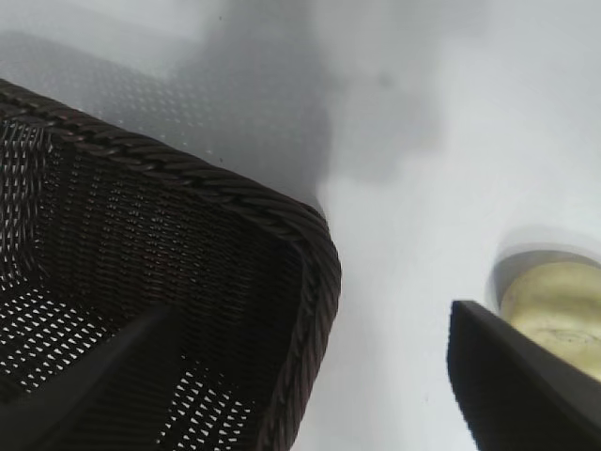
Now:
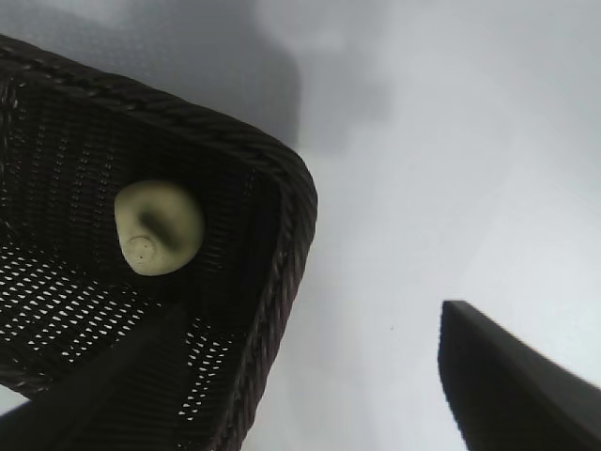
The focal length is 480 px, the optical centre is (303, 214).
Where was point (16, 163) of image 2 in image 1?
[49, 207]
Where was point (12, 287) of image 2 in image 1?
[38, 334]
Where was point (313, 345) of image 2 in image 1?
[341, 406]
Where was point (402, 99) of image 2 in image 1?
[440, 147]
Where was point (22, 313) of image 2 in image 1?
[44, 363]
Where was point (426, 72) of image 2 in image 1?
[467, 120]
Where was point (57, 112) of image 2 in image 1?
[89, 157]
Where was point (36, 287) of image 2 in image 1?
[60, 333]
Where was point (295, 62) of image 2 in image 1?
[327, 108]
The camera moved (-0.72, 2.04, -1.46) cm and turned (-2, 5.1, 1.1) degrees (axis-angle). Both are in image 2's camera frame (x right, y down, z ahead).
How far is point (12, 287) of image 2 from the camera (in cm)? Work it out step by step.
In image 1: (38, 334)
Lens distortion: small
With the camera's turn undone = (38, 334) rotated by (2, -5.1, -1.1) degrees = (-16, 328)
Disparity in y = 328 − 287 = 41 px
Pixels from centre = 328 − 214 = 114 px
Depth = (focal length × move down − pixels from centre × move ahead) ÷ disparity = (480 × 2.04 − 114 × (-1.46)) ÷ 41 = (979.2 − (-166.44)) ÷ 41 = 1145.64 ÷ 41 = 27.9 cm
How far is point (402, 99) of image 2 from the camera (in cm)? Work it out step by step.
In image 1: (440, 147)
Lens distortion: small
With the camera's turn undone = (440, 147) rotated by (2, -5.1, -1.1) degrees = (394, 129)
Disparity in y = 129 − 99 = 30 px
Pixels from centre = 129 − 214 = -85 px
Depth = (focal length × move down − pixels from centre × move ahead) ÷ disparity = (480 × 2.04 − (-85) × (-1.46)) ÷ 30 = (979.2 − 124.1) ÷ 30 = 855.1 ÷ 30 = 28.5 cm
